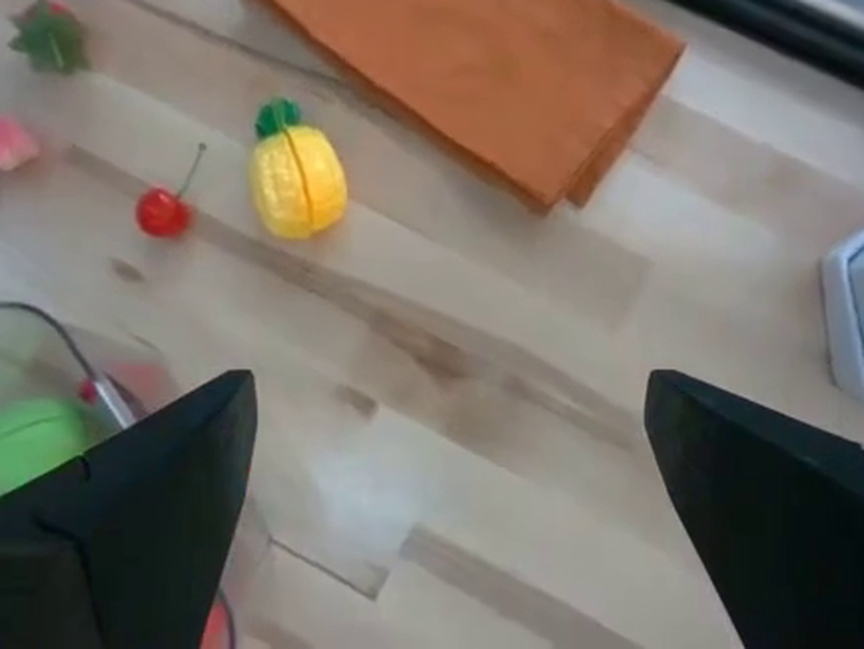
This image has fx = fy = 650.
Prompt: Seen from the camera, which direction should I sweep my arm to get from the yellow toy pineapple over to the cherry seen at (x=164, y=216): left or right?
Response: Left

Prompt: If the camera image is displayed rotated a half-turn, which side, left or right, would the cherry seen at (x=164, y=216) be on relative to the yellow toy pineapple?
Response: Right

